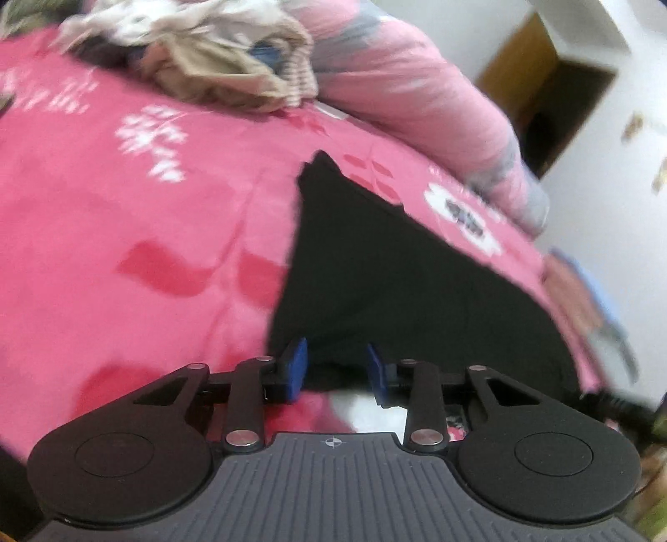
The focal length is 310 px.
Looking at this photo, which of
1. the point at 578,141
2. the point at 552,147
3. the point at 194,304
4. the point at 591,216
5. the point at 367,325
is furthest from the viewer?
the point at 552,147

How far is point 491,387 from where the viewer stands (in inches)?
3.37

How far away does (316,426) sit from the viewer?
13.2cm

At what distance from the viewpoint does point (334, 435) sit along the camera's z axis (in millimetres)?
66

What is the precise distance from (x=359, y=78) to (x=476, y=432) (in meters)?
0.748

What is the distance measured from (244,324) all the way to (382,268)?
0.445ft

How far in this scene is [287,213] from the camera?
0.259 m

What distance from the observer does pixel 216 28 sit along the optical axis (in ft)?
0.967

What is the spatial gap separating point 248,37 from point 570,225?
6.592 feet

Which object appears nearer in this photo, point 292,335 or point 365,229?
point 292,335

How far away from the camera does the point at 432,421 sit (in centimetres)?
6.9

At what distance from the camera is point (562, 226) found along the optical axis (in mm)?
1605

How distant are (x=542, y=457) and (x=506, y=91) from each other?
282.7cm

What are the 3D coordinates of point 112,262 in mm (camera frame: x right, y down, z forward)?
(-99, -5, 114)

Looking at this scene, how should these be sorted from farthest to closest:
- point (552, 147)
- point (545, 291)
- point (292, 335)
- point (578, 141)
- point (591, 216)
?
point (552, 147) > point (578, 141) > point (591, 216) > point (545, 291) > point (292, 335)

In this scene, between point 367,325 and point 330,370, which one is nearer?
point 330,370

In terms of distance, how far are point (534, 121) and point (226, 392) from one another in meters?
3.100

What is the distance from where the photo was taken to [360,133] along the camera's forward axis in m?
0.671

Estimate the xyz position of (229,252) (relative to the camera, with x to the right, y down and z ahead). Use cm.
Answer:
(-6.6, -1.4, 18.9)

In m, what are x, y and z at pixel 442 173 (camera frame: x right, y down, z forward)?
(0.309, -0.289, 0.829)

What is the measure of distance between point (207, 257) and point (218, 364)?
2.91 inches

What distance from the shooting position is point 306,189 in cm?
28.3
